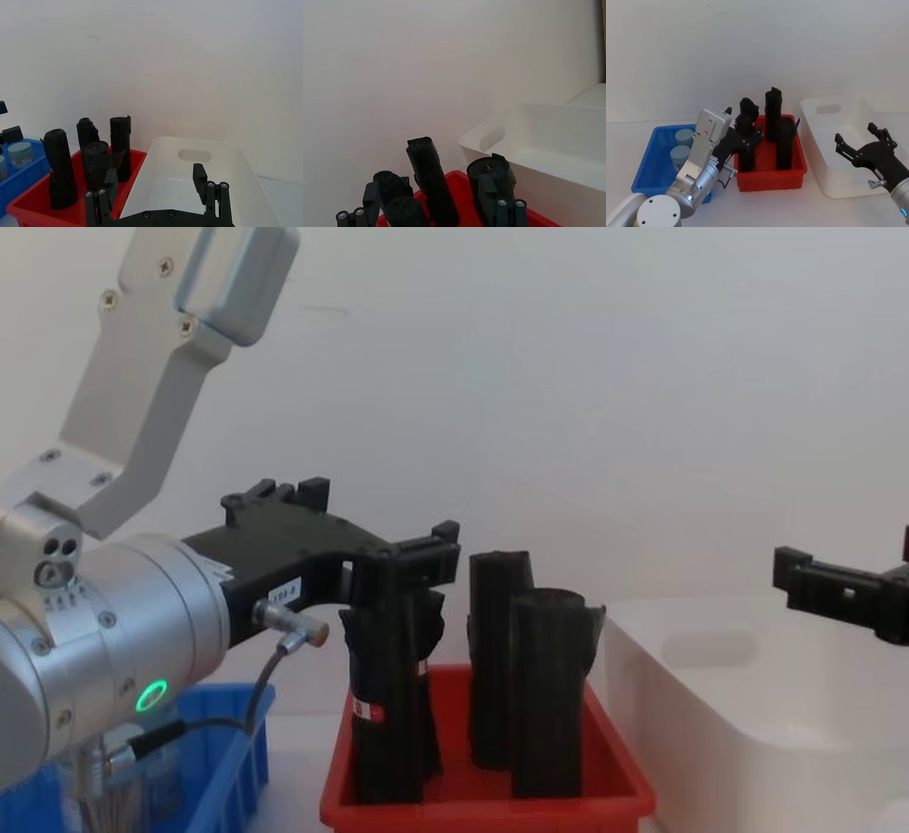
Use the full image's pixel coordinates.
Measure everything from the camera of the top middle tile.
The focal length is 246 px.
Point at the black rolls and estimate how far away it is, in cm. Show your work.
Position in the image: (430, 185)
Edge pixels: (420, 188), (446, 180)
Span in the image = √((446 - 420)² + (188 - 180)²) = 27 px
Physical span ≈ 4.4 cm
Distance from the camera = focal length · physical span / span in the image = 246 · 4.4 / 27 = 40.1 cm
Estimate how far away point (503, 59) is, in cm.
60.5
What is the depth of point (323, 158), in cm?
42.8
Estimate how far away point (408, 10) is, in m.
0.471
